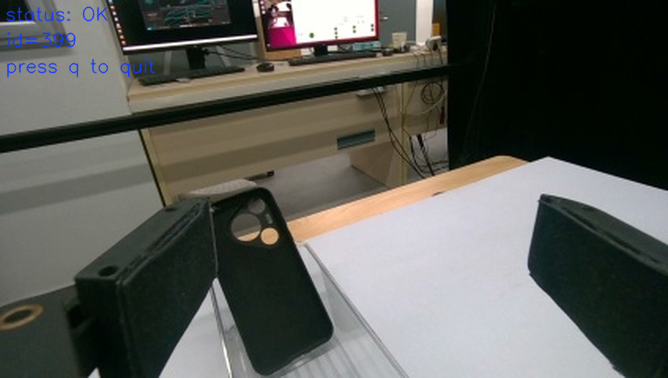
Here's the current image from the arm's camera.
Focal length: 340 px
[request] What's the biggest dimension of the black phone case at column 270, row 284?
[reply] 16 cm
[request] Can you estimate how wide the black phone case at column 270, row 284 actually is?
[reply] 8 cm
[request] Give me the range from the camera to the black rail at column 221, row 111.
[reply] 104 cm
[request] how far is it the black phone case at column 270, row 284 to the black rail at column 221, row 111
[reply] 84 cm
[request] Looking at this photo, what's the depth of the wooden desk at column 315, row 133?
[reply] 156 cm
